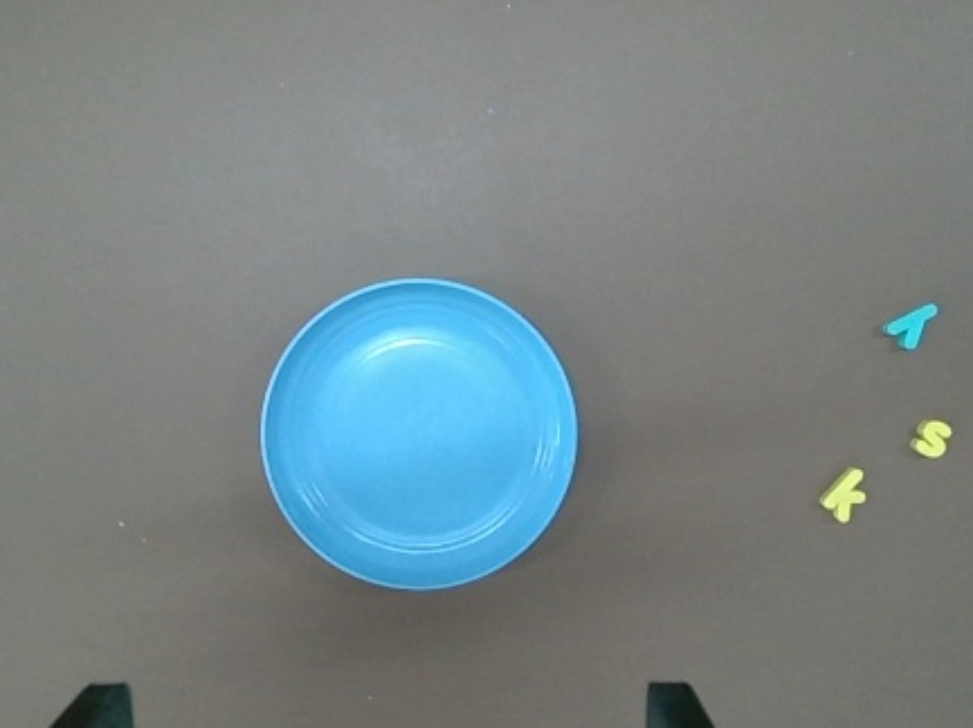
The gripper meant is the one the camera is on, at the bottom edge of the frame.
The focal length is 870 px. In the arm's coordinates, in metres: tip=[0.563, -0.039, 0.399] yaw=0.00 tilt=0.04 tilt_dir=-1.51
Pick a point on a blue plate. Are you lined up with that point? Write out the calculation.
Blue plate: pixel (419, 419)
Spot straight below the gripper: (430, 391)
Gap right in the image ≈ -0.008 m
Gap up in the image ≈ -0.018 m
Image right, in the arm's axes = (cos(yaw), sin(yaw)) = (cos(0.00), sin(0.00)) = (1.000, 0.000)
Image up, in the arm's axes = (-sin(yaw), cos(yaw)) = (0.000, 1.000)
Move = gap right * image right + gap up * image up = -0.008 * (1.000, 0.000) + (-0.018) * (0.000, 1.000) = (-0.008, -0.018) m
New position = tip + move = (0.563, -0.039) + (-0.008, -0.018) = (0.555, -0.057) m
Length of the move = sqrt((-0.008)^2 + (-0.018)^2) = 0.01970 m
Lined up (within 0.02 m)? 0.01970 < 0.02, so yes
